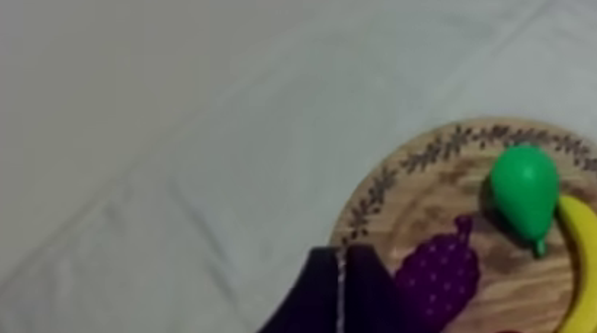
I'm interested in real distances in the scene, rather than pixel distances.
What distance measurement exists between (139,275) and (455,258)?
333 millimetres

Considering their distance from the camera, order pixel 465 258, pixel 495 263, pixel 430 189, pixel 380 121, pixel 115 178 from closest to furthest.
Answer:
pixel 465 258, pixel 495 263, pixel 430 189, pixel 380 121, pixel 115 178

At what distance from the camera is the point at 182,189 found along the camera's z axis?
2.054 ft

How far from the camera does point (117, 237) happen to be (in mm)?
617

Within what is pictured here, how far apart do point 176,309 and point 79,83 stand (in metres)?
0.254

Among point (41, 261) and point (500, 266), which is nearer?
point (500, 266)

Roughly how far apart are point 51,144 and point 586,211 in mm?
544

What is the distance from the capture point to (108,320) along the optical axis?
56.9 cm

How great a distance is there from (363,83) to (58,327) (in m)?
0.447

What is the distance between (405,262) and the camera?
48.0 centimetres

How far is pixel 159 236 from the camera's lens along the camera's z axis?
0.605 m

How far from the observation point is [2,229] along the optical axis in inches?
23.11

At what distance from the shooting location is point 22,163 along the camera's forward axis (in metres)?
0.560

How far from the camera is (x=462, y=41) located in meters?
0.631

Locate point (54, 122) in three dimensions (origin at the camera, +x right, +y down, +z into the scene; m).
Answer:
(-0.260, -0.045, 0.559)

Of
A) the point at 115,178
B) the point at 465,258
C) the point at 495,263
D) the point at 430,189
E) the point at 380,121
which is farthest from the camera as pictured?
the point at 115,178

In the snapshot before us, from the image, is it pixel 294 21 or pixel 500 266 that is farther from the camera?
pixel 294 21

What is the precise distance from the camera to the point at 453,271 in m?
0.454

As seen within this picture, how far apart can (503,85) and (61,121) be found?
18.91 inches

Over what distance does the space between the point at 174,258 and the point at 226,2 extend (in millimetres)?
287

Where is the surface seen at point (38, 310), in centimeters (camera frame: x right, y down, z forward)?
(-30.6, 17.0, 59.6)

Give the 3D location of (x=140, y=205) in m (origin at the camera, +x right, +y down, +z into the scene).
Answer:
(-0.182, 0.046, 0.630)

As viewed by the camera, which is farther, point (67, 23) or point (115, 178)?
point (115, 178)
